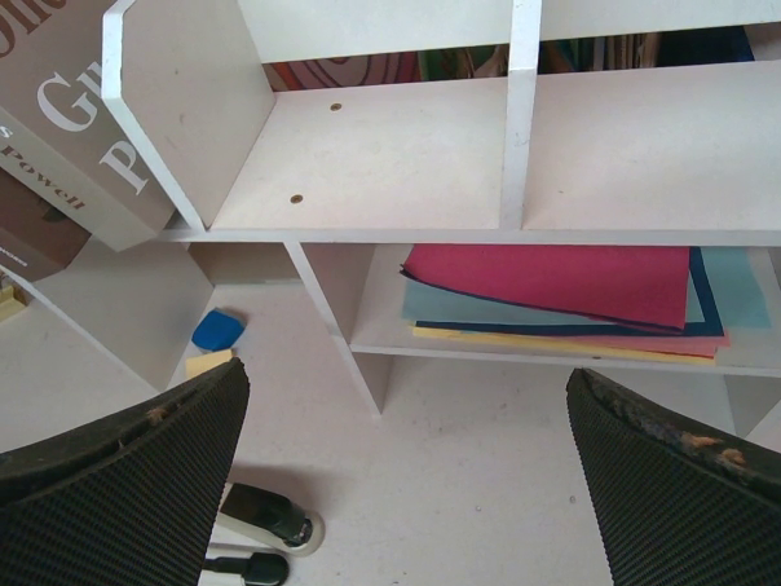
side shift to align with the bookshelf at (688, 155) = 15.1 cm right
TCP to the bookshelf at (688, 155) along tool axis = 16.5 cm
